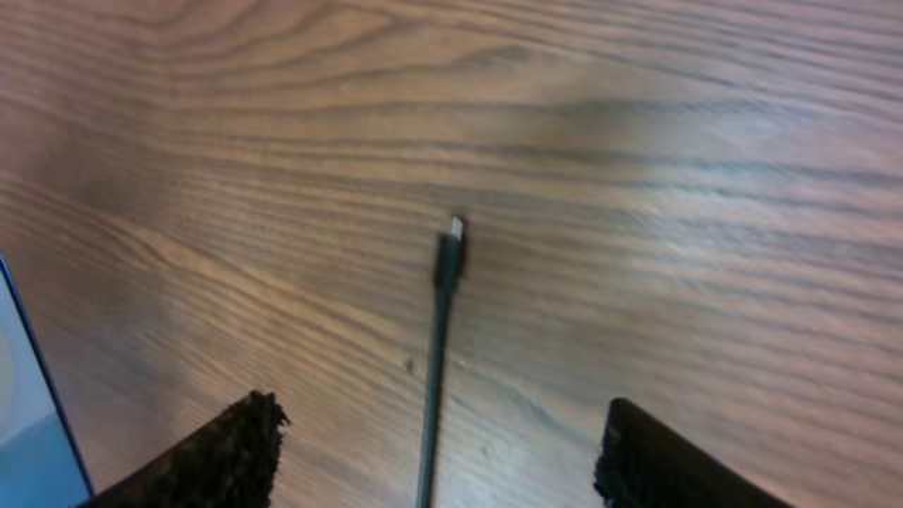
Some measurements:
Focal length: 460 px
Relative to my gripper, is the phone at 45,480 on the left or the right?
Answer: In the photo, the phone at 45,480 is found to the left of the gripper.
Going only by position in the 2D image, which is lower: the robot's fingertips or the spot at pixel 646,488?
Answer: In the 2D image, the spot at pixel 646,488 appears lower than the robot's fingertips.
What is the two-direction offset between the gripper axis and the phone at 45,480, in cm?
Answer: Aligning the claw with the phone at 45,480 in the gripper's frame takes 23.6cm left and 16.1cm down.
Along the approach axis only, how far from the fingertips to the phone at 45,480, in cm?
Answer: Moving straight along its axis, the tool tip reaches the level of the phone at 45,480 after 11.3cm.
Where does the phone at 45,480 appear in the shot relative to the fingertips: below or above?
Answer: In the shot, the phone at 45,480 is below the fingertips.
